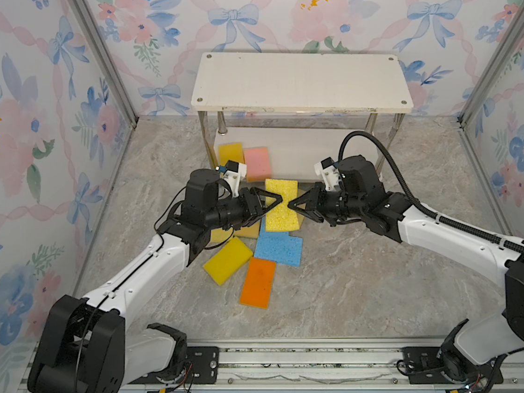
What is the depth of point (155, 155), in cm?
113.0
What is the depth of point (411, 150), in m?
1.149
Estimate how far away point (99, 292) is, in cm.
46.1
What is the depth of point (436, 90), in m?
1.183
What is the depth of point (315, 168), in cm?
80.6
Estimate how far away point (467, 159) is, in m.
1.131
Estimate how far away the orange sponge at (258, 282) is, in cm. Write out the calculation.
Edge pixels: (253, 307), (263, 258)
Real size ~ 11.9 cm
Size in pixels = sqrt((263 - 253)**2 + (307 - 258)**2) = 50 px
Focal length ~ 350 px
Distance = focal length * real size / size in pixels = 350 * 11.9 / 50 = 83.3 cm
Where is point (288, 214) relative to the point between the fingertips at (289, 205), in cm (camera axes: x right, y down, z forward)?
-0.4, 1.9, -1.6
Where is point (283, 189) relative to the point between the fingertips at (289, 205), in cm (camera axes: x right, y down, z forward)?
-1.5, -3.6, 1.1
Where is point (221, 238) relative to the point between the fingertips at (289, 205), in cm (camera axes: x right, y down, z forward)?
-14.7, 5.8, -8.0
